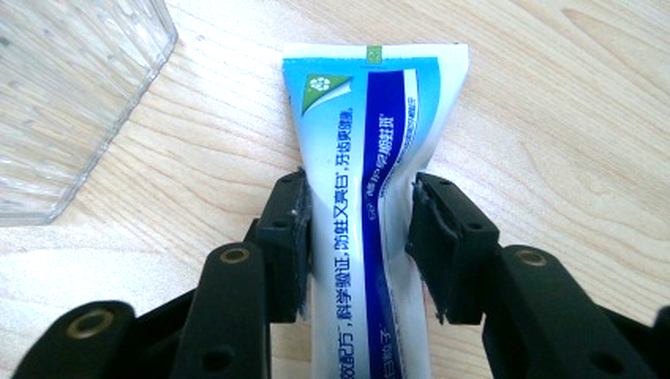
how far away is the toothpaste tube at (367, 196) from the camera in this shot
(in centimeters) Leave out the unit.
9.0
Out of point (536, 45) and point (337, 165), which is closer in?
point (337, 165)
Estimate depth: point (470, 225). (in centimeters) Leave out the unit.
7.2
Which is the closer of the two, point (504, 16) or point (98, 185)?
point (98, 185)
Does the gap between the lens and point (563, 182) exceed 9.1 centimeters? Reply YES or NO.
YES
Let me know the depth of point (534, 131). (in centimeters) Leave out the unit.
13.3
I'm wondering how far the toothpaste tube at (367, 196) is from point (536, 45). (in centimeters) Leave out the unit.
10.6
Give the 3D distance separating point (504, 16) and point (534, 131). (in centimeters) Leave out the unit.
4.9
